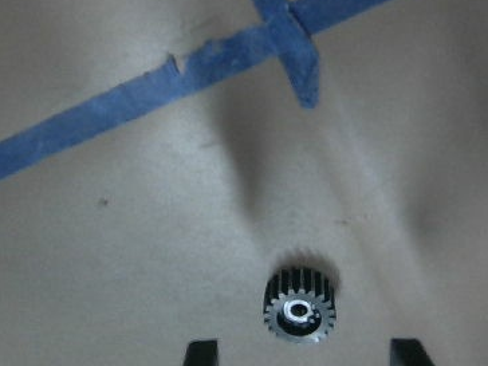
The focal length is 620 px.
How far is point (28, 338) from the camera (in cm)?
20.8
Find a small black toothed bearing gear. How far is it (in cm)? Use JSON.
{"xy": [300, 295], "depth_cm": 18.2}
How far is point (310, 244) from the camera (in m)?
0.187
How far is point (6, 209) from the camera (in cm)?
18.8
